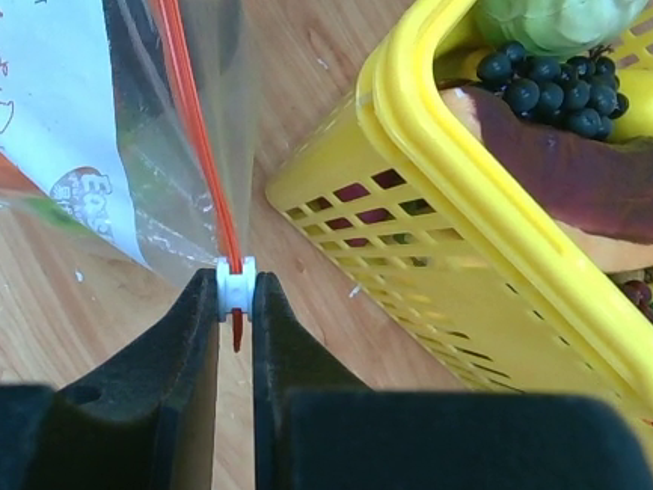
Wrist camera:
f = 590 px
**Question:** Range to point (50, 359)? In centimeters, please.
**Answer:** 32.8 centimeters.

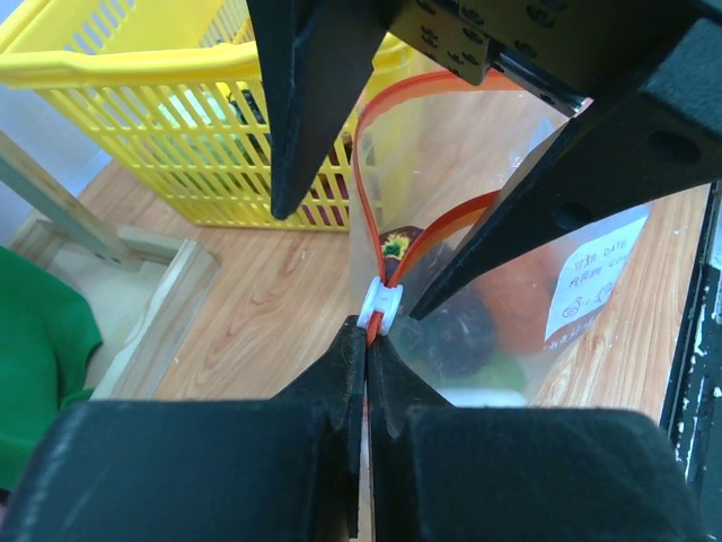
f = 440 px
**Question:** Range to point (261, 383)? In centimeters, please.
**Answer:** 40.8 centimeters.

